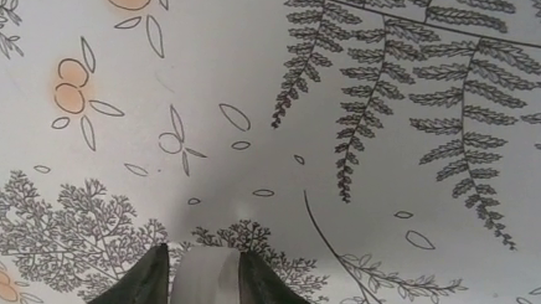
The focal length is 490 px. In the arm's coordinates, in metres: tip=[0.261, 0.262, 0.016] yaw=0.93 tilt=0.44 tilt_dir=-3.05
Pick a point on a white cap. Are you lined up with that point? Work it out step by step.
White cap: at (206, 303)
Spot straight below the gripper: (202, 258)
Offset right in the picture: about 0.007 m
Offset up in the picture: about -0.004 m
Picture right, in the arm's axes = (cos(yaw), sin(yaw)) = (cos(0.93), sin(0.93)) = (0.598, 0.802)
Picture up, in the arm's axes = (-sin(yaw), cos(yaw)) = (-0.802, 0.598)
Move = offset right * picture right + offset up * picture up = 0.007 * (0.598, 0.802) + (-0.004) * (-0.802, 0.598) = (0.007, 0.003) m
Target = tip + move = (0.261, 0.262) + (0.007, 0.003) = (0.268, 0.265) m
Length of the move = sqrt(0.007^2 + 0.003^2) = 0.008 m
Lined up (within 0.02 m)? 0.008 < 0.02, so yes
